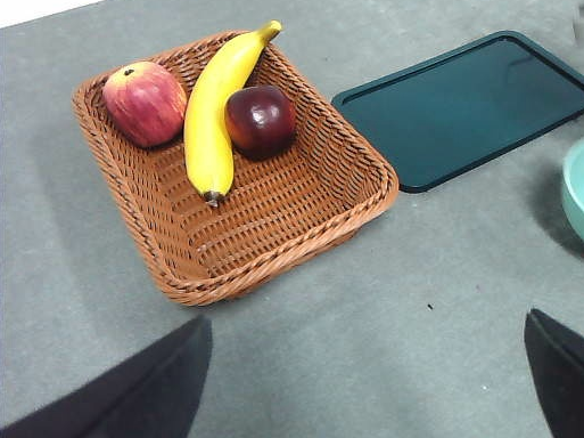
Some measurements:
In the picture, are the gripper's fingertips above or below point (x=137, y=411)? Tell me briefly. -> The gripper's fingertips appear above point (x=137, y=411) in the picture.
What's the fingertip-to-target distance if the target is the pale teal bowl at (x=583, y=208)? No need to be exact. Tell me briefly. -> Roughly 325 mm.
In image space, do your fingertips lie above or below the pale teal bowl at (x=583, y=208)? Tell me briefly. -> In the camera image, the fingertips are below the pale teal bowl at (x=583, y=208).
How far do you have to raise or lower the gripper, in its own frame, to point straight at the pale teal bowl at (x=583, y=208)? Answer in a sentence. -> Move 74 mm down.
